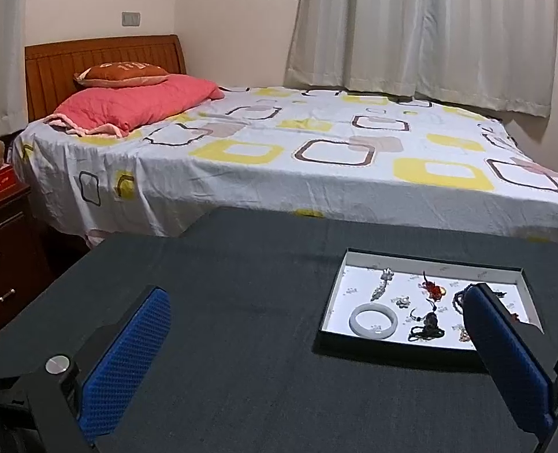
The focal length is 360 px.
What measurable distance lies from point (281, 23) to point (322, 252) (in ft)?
6.150

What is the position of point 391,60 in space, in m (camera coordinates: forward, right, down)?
(1.837, 0.646, -0.963)

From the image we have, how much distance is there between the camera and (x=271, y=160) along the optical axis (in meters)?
0.944

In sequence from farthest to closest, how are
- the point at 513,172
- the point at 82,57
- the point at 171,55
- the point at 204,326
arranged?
the point at 171,55 → the point at 82,57 → the point at 513,172 → the point at 204,326

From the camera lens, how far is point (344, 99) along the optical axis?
1853mm

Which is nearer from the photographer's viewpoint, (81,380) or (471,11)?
(81,380)

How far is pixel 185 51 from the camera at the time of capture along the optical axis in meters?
2.245

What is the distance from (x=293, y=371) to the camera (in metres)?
0.425

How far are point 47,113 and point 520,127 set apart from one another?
8.620 feet

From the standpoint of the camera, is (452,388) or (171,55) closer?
(452,388)

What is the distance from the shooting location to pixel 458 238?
72.3cm

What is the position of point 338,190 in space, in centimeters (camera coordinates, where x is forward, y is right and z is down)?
(83.0, 13.9, -8.4)

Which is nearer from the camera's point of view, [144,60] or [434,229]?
[434,229]

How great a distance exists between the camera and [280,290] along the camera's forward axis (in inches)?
22.43

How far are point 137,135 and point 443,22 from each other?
171.3cm

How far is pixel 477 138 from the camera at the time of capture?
1247 mm

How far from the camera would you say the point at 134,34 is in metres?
1.845

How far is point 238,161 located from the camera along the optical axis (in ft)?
3.065

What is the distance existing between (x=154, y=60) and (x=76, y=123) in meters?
0.984

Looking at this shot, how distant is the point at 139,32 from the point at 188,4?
0.450 m

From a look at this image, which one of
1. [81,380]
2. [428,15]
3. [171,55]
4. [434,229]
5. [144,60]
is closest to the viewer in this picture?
[81,380]

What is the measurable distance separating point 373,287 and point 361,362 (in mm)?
162

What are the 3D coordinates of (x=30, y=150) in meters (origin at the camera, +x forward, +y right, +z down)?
(1.103, -0.965, -0.257)
